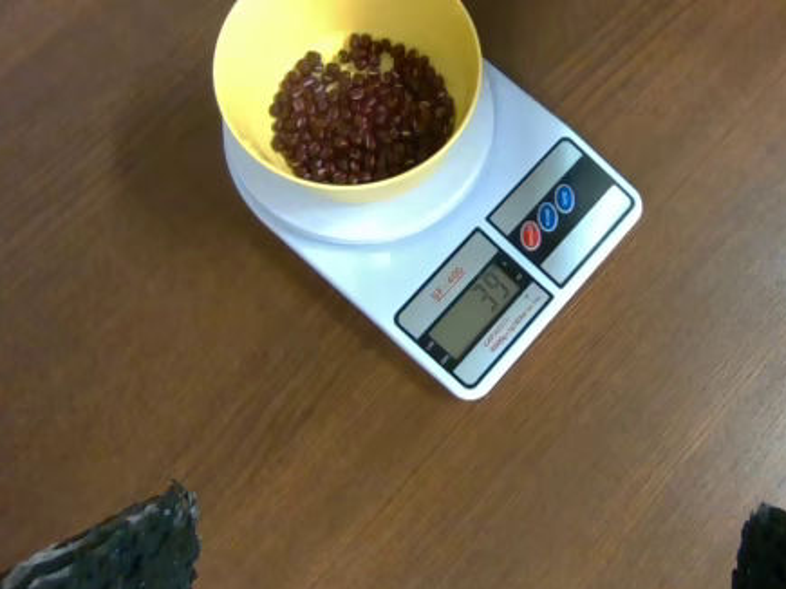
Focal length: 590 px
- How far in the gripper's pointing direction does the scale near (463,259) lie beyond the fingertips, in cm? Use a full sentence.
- Projected onto the approach axis, the distance from the fingertips to the scale comes to 22.4 cm.
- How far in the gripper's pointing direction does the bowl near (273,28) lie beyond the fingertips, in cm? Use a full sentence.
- Projected onto the approach axis, the distance from the fingertips to the bowl comes to 24.6 cm.
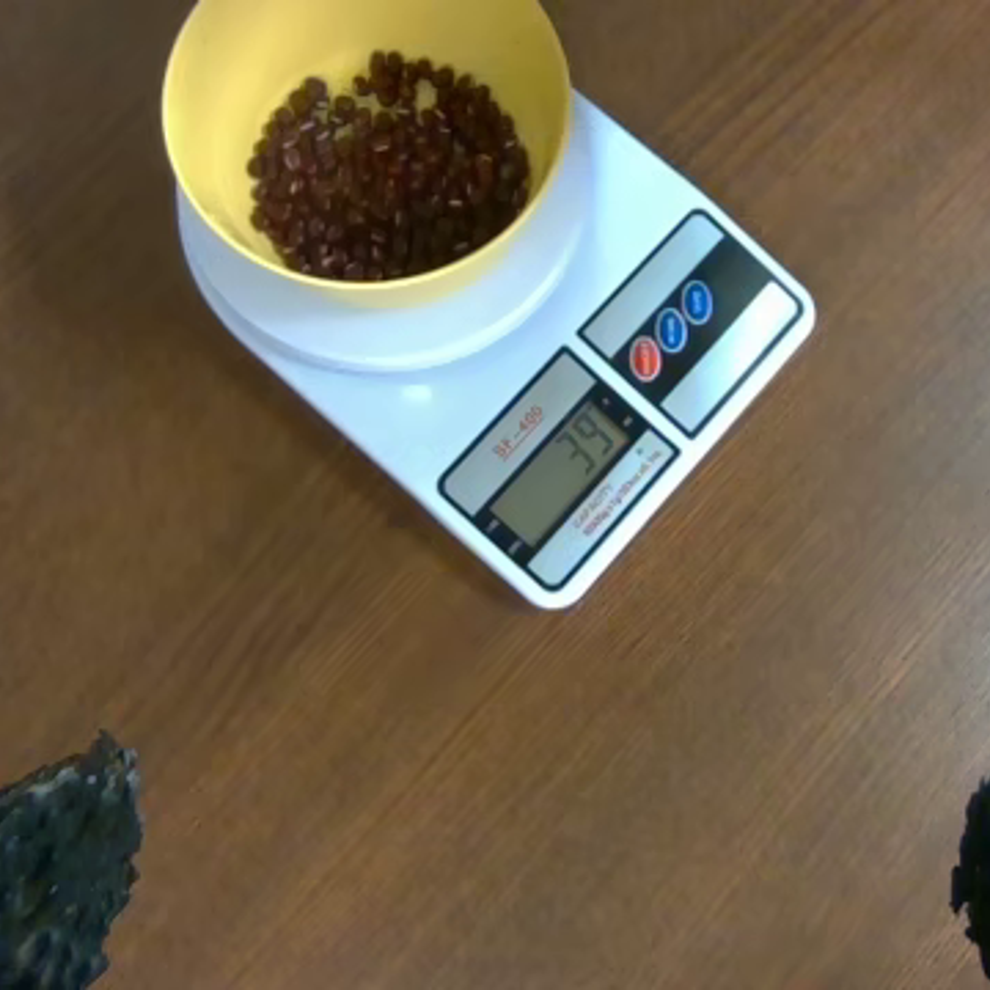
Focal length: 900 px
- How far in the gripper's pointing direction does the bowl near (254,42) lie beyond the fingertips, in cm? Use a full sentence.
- Projected onto the approach axis, the distance from the fingertips to the bowl comes to 24.7 cm.
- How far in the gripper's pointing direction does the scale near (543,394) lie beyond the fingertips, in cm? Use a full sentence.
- Projected onto the approach axis, the distance from the fingertips to the scale comes to 22.4 cm.
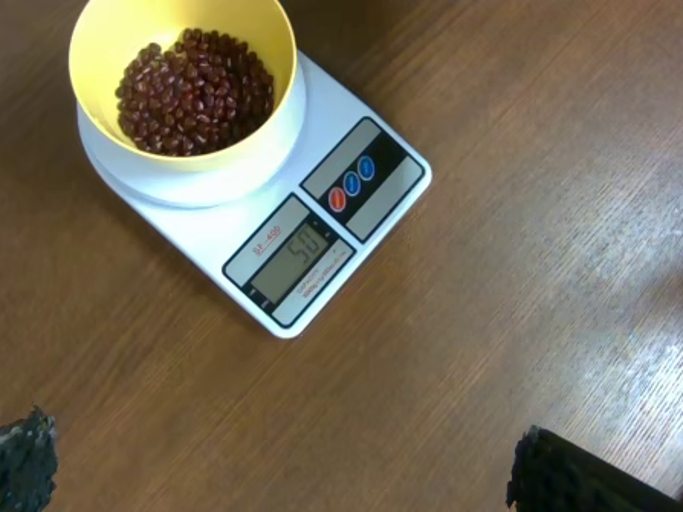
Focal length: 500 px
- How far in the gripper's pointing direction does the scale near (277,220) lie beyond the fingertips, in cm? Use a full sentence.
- Projected onto the approach axis, the distance from the fingertips to the scale comes to 22.3 cm.
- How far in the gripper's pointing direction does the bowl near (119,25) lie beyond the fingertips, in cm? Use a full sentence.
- Projected onto the approach axis, the distance from the fingertips to the bowl comes to 24.7 cm.
